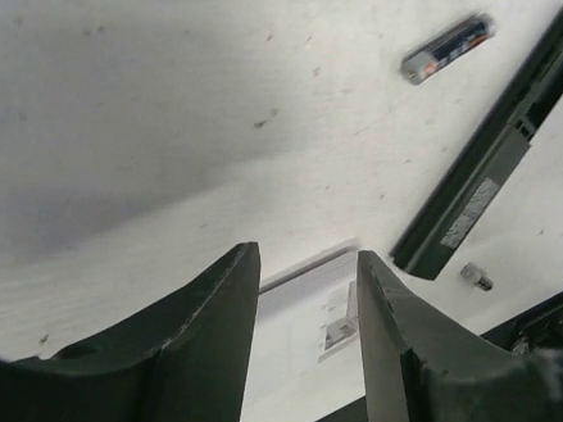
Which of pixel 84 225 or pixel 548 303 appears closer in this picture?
pixel 84 225

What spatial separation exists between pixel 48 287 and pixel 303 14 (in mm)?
113

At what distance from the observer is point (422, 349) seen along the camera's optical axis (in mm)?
76

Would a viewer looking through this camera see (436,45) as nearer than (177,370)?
No

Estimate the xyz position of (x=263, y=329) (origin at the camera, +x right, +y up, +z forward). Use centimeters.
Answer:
(-0.7, -4.7, 20.5)

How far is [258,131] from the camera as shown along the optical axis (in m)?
0.168

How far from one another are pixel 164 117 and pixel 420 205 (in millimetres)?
148

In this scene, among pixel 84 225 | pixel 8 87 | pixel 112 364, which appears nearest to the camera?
pixel 112 364

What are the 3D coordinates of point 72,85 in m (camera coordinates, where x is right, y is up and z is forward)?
(-0.052, 0.031, 0.128)

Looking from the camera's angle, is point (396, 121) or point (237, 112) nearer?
point (237, 112)

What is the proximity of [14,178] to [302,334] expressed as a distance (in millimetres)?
132

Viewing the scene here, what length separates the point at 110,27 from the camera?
125 millimetres

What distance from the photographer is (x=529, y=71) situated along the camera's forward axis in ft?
0.754

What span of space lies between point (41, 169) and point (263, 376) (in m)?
0.131

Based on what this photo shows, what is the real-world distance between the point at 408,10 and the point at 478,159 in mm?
94

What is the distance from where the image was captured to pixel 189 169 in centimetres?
16.2

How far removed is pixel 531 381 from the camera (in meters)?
0.032

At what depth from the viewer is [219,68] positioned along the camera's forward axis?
0.148 m

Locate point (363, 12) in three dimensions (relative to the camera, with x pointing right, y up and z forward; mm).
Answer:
(27, 66, 164)

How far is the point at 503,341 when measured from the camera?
473 mm

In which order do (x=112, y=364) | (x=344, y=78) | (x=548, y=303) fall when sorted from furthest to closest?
(x=548, y=303), (x=344, y=78), (x=112, y=364)

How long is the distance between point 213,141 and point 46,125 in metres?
0.048

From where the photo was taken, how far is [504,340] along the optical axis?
47.6 centimetres
